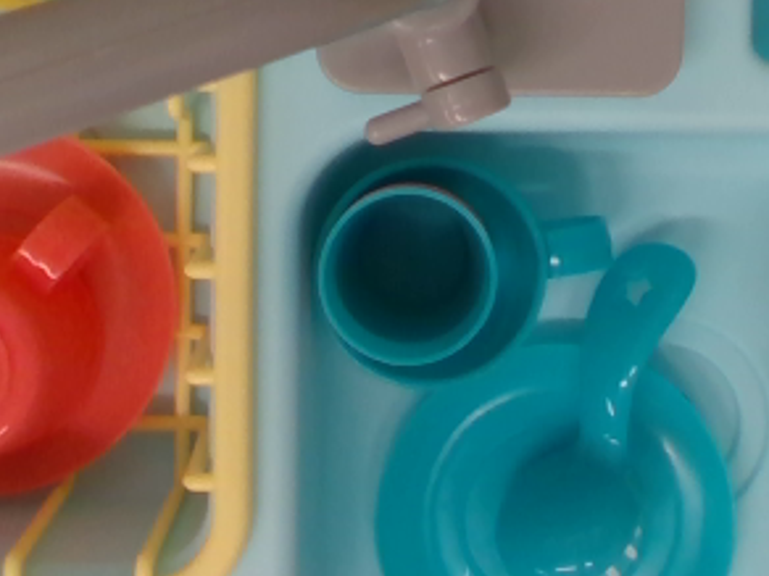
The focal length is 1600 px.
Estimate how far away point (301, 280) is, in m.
0.379
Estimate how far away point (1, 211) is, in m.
0.410
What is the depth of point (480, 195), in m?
0.402
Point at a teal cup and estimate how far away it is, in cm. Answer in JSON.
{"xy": [433, 261], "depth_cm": 41.5}
